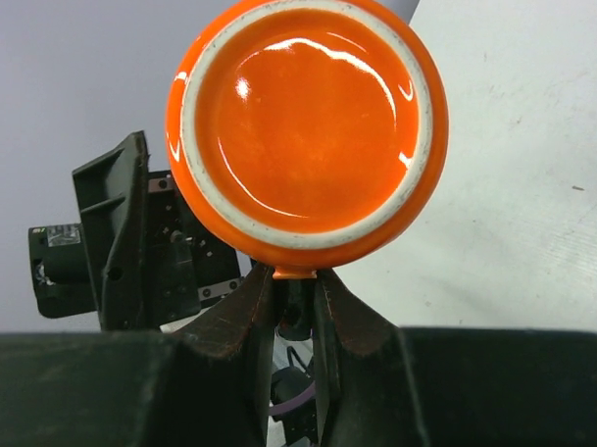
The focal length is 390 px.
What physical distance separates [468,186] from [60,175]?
57.6 cm

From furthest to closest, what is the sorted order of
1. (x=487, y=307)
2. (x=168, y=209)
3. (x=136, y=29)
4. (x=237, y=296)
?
1. (x=136, y=29)
2. (x=487, y=307)
3. (x=168, y=209)
4. (x=237, y=296)

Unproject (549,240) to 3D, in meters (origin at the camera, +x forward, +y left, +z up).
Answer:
(0.444, -0.293, -0.020)

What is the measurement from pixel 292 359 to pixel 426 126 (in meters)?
0.63

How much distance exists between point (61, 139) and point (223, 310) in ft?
1.81

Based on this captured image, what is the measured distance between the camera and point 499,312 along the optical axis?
0.47 metres

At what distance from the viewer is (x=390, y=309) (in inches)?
23.06

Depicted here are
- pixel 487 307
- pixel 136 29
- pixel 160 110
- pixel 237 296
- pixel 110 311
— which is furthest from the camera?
pixel 160 110

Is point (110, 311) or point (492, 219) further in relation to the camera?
point (492, 219)

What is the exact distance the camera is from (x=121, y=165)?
19.3cm

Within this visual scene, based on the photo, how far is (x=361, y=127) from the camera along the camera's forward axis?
0.11 m

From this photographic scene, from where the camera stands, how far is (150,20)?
1.753 ft

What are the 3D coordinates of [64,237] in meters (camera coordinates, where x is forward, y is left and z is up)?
(0.284, 0.173, -0.010)

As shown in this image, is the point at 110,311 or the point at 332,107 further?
the point at 110,311

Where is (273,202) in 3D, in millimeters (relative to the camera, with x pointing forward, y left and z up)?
(107, 7, 6)

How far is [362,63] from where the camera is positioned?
10.8 centimetres

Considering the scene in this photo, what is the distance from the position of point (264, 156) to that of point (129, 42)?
533 mm

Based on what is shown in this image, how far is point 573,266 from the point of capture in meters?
0.42

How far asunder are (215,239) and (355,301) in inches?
7.65

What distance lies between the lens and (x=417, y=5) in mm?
764

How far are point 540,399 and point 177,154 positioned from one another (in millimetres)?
94

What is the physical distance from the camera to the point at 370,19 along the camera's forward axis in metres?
0.10

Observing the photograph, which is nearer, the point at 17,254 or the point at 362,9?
the point at 362,9
